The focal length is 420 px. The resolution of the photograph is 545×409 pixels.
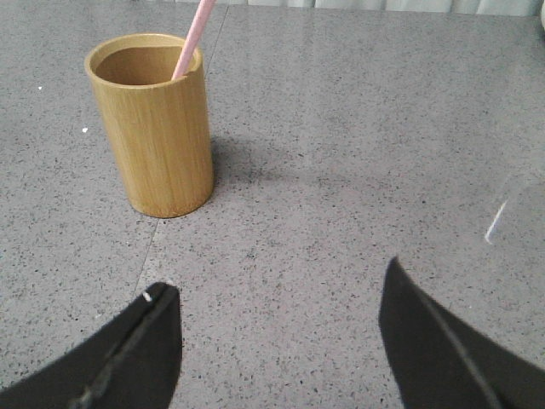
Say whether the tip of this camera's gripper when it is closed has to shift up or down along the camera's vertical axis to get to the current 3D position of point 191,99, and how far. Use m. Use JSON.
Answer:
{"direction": "up", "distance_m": 0.101}

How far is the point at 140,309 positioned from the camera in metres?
0.095

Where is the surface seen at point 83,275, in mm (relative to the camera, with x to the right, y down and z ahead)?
(-146, 63, 331)

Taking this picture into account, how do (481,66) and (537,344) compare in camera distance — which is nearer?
(537,344)

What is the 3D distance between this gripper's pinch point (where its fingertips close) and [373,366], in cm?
20.0

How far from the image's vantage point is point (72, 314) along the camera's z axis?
0.308m

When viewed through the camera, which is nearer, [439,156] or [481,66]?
[439,156]

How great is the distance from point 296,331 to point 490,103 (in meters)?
0.377

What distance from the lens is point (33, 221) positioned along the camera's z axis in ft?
1.205

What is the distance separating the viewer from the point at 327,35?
0.619 metres

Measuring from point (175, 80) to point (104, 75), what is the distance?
6.9cm

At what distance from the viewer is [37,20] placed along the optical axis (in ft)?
2.086

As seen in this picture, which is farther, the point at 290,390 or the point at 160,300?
the point at 290,390

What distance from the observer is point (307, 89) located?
519 millimetres

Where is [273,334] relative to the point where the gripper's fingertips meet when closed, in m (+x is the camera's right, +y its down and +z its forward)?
(0.000, 0.067, 0.182)

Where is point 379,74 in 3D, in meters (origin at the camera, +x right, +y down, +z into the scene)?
(0.142, -0.155, 0.545)

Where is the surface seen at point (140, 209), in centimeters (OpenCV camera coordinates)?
(-11.3, 1.3, 36.9)

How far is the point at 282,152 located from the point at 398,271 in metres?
0.333

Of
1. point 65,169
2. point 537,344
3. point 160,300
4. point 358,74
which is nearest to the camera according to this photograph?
point 160,300

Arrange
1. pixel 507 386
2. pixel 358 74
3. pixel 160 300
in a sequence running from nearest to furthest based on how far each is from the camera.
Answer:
pixel 507 386, pixel 160 300, pixel 358 74

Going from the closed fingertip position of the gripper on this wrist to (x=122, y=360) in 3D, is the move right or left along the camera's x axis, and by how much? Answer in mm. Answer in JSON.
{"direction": "left", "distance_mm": 30}

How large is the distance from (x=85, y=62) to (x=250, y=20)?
1.330 feet

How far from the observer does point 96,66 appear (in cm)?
30.7

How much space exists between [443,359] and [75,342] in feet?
0.924

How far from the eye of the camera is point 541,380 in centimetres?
6.6

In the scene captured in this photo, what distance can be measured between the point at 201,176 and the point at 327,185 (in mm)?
122

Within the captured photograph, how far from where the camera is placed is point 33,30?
0.616m
